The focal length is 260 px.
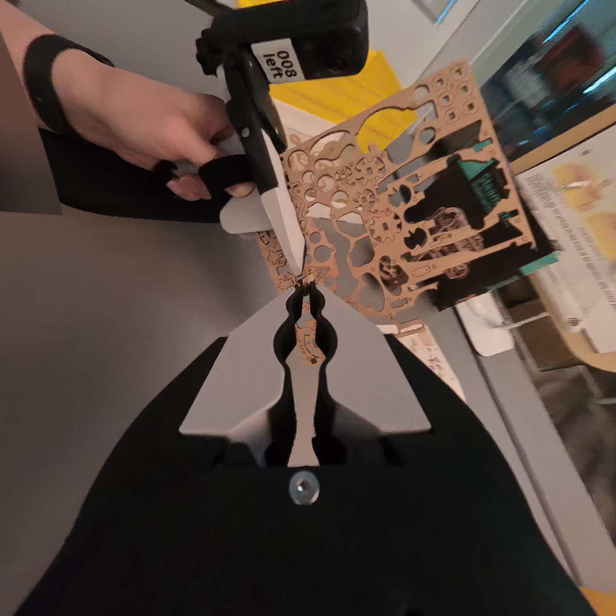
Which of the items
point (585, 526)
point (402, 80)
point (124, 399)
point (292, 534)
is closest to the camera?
point (292, 534)

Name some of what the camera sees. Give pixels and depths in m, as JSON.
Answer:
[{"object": "sheet", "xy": [400, 213], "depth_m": 0.192}]

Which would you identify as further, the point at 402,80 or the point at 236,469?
the point at 402,80

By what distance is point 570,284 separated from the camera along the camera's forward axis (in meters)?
0.359

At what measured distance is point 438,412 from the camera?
68 mm

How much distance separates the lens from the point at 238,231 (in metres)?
0.202

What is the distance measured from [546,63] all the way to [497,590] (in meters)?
4.286

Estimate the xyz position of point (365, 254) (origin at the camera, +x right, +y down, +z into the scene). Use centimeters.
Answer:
(9.1, -8.4, 40.5)

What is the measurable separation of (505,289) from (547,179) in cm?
270.4

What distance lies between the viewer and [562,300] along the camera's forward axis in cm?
35.4

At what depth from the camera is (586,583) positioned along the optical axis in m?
0.364

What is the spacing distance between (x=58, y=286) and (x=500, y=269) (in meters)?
0.487

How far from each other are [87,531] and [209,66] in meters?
0.279

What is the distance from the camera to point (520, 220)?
0.585ft

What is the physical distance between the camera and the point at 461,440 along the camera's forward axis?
6.2cm

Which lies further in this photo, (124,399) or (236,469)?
(124,399)

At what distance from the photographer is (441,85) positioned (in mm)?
174

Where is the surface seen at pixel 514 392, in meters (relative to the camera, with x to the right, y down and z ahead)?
(0.377, 0.155, 0.473)
